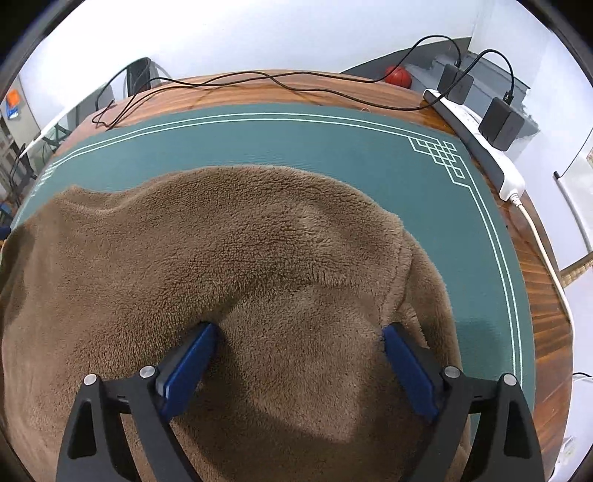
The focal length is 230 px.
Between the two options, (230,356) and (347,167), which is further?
(347,167)

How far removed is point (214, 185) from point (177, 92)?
14.76 inches

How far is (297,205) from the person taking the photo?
0.379ft

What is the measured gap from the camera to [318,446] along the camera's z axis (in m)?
0.085

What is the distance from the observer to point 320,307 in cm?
11.0

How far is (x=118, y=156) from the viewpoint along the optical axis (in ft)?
0.650

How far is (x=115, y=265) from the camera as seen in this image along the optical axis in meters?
0.105

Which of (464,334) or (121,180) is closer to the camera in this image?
(464,334)

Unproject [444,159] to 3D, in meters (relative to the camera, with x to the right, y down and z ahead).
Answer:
(0.167, -0.116, 0.204)

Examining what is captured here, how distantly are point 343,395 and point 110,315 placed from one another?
0.131 meters

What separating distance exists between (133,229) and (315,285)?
0.371ft

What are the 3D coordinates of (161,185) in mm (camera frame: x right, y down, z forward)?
(-81, -45, 112)

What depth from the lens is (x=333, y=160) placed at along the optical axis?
18.6 cm

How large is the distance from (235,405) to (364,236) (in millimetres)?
109

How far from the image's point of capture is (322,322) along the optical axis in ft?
0.353

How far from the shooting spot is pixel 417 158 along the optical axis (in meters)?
0.198

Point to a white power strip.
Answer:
(482, 145)

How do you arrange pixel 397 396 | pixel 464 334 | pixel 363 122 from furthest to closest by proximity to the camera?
pixel 363 122, pixel 464 334, pixel 397 396
